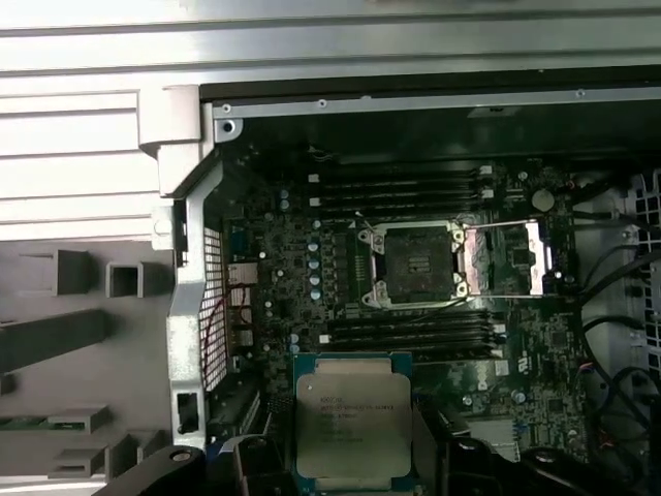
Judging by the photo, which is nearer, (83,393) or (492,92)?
(492,92)

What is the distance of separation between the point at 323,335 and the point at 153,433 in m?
0.175

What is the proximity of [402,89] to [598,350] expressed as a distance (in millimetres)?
316

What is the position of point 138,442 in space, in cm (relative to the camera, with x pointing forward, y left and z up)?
(34.9, 16.3, -16.4)

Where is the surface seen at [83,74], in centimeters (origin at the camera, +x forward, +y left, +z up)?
(38.3, 23.2, 16.7)

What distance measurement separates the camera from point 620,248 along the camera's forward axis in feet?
1.231

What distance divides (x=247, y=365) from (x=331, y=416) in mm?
209

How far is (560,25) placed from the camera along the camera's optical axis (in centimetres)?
38.5

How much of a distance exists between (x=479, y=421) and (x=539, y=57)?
1.112 feet

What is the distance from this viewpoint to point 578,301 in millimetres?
359

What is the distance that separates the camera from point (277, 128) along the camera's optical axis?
241mm

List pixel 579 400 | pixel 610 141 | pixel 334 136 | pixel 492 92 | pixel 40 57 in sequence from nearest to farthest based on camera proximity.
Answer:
pixel 492 92 → pixel 334 136 → pixel 610 141 → pixel 579 400 → pixel 40 57

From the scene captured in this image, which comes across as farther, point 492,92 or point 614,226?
point 614,226

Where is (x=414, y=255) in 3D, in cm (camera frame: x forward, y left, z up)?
(35.8, -7.5, -0.3)

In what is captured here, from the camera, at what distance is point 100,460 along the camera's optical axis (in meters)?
0.354

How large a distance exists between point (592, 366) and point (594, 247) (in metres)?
0.109

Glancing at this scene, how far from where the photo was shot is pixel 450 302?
35.7cm

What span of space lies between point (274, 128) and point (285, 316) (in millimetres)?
172

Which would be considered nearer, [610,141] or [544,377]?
[610,141]

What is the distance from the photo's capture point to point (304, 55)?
1.263ft

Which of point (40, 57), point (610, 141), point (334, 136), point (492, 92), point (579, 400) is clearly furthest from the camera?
point (40, 57)

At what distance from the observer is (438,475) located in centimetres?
10.8

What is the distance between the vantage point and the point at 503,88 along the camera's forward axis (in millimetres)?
215
